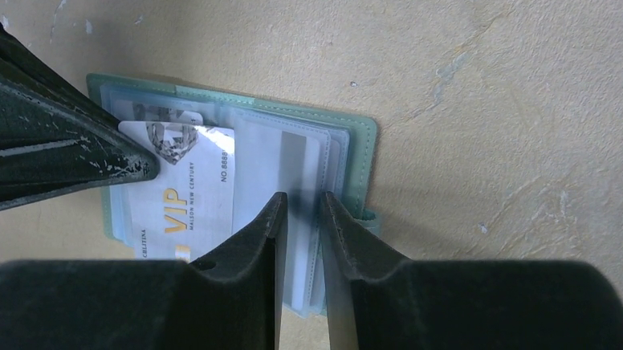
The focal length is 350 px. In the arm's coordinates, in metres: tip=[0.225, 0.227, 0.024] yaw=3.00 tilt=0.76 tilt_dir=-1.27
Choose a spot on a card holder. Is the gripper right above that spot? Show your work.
Card holder: at (324, 136)
Where the gripper would land: (310, 192)
Error right in the picture: about 0.007 m
Error up in the picture: about 0.025 m
Picture right, in the arm's axes = (cos(yaw), sin(yaw)) = (cos(3.00), sin(3.00)) = (-0.990, 0.141)
Picture up, in the arm's axes = (-sin(yaw), cos(yaw)) = (-0.141, -0.990)
Move = error right * picture right + error up * picture up = 0.007 * (-0.990, 0.141) + 0.025 * (-0.141, -0.990) = (-0.010, -0.024) m
New position = tip + move = (0.225, 0.227) + (-0.010, -0.024) = (0.215, 0.203) m
Distance to move = sqrt((-0.010)^2 + (-0.024)^2) = 0.026 m
Lined up (within 0.02 m)? 0.026 >= 0.02, so no
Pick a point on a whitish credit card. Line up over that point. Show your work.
Whitish credit card: at (181, 203)
Where the gripper would land: (310, 192)
Error right in the picture: about -0.070 m
Error up in the picture: about -0.013 m
Picture right, in the arm's axes = (cos(yaw), sin(yaw)) = (cos(3.00), sin(3.00)) = (-0.990, 0.141)
Picture up, in the arm's axes = (-sin(yaw), cos(yaw)) = (-0.141, -0.990)
Move = error right * picture right + error up * picture up = -0.070 * (-0.990, 0.141) + (-0.013) * (-0.141, -0.990) = (0.071, 0.003) m
New position = tip + move = (0.225, 0.227) + (0.071, 0.003) = (0.296, 0.230) m
Distance to move = sqrt(0.071^2 + 0.003^2) = 0.071 m
Lined up already (within 0.02 m)? 0.071 >= 0.02, so no
